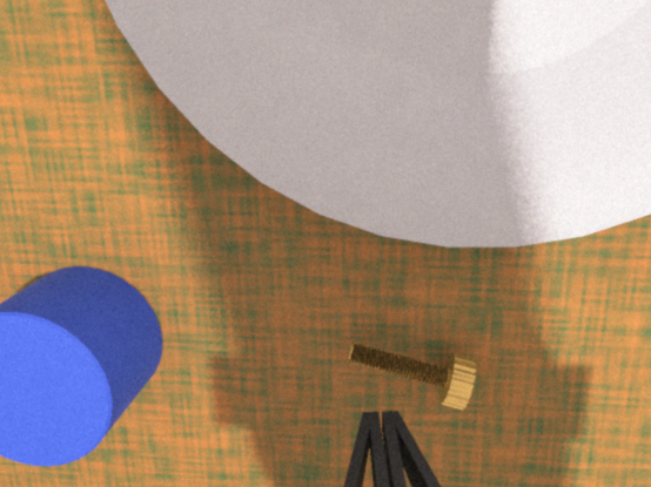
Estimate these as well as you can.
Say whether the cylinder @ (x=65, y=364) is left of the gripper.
yes
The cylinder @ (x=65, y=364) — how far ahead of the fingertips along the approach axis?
2.5 centimetres
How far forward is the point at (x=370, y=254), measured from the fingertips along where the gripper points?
5.0 centimetres
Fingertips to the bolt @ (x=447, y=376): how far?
4.3 centimetres
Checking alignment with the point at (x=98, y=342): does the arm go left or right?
left
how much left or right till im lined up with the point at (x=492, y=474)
right by 3.8 centimetres
